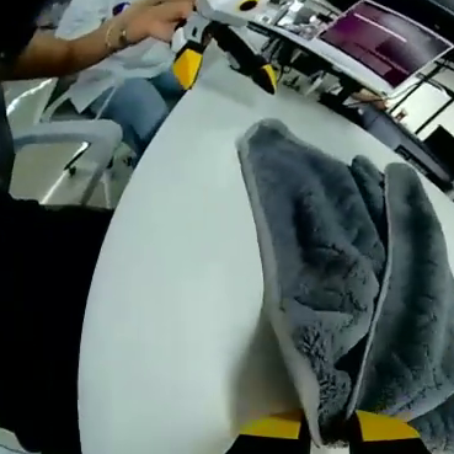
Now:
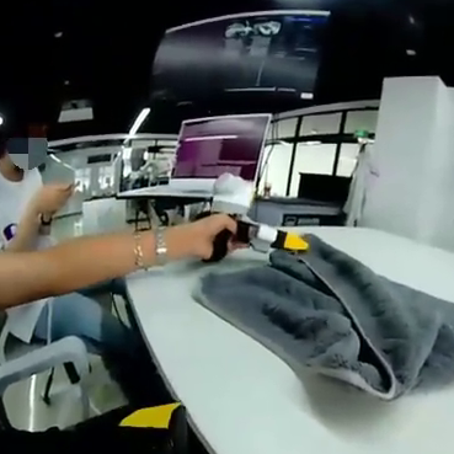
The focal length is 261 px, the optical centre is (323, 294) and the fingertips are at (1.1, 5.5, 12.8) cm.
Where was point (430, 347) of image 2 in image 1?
[438, 400]
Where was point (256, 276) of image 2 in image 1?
[322, 163]
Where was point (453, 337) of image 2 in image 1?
out of view
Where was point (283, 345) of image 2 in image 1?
[279, 256]
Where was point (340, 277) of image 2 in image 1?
[406, 231]
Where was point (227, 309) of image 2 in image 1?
[257, 174]
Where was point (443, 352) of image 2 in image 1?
[443, 415]
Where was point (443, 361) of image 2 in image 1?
[436, 426]
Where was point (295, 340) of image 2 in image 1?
[299, 260]
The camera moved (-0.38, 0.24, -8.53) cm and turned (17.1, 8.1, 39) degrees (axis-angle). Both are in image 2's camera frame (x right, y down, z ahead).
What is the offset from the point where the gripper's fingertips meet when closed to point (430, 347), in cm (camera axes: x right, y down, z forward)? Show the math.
In image 1: (438, 400)
Lens distortion: too large to triangulate
Depth by eye ≈ 22.1 cm
Right of the camera ≈ 9.8 cm
Down from the camera ≈ 4.9 cm
Offset = (right, down, depth) - fingertips = (9.8, 4.9, 22.1) - (1.1, 5.5, 12.8) = (8.7, -0.6, 9.3) cm
Would the fingertips close on that exact spot? no
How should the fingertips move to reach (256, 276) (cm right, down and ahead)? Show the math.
In image 1: (322, 163)
Lens distortion: too large to triangulate
Depth by eye ≈ 34.9 cm
Right of the camera ≈ -9.1 cm
Down from the camera ≈ -2.5 cm
Offset = (right, down, depth) - fingertips = (-9.1, -2.5, 34.9) - (1.1, 5.5, 12.8) = (-10.2, -8.0, 22.1) cm
Would the fingertips close on that exact spot? no
